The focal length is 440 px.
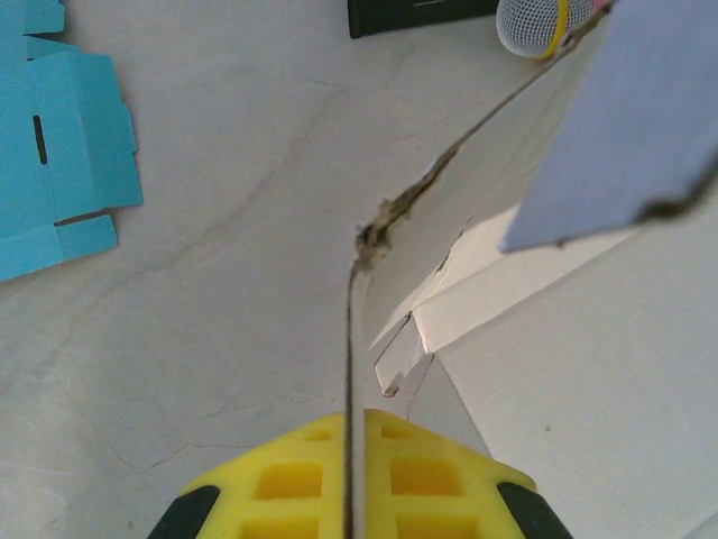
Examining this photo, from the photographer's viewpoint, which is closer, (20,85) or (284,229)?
(284,229)

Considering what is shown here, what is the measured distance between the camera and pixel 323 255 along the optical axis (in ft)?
0.93

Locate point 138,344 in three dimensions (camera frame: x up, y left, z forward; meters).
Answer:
(-0.048, 0.140, 0.286)

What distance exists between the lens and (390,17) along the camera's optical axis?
0.31 m

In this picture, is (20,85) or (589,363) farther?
(20,85)

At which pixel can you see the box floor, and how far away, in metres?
(583, 383), 0.239 metres

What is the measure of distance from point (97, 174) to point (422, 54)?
0.24 metres

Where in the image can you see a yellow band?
(558, 30)

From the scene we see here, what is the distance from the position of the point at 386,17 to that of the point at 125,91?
0.21m

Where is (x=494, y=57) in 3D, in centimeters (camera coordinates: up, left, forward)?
(14.8, -9.8, 30.4)

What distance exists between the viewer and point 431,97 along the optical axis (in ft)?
0.99

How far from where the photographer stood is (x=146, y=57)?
0.35m

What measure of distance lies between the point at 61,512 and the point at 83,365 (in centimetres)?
8.7

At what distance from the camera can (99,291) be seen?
30.0cm

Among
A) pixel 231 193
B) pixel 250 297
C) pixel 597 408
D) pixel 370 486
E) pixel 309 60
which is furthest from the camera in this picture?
pixel 309 60

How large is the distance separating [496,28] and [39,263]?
345 millimetres

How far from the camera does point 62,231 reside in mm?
297

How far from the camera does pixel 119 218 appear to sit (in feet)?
1.02

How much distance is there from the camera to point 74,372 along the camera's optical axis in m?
0.29
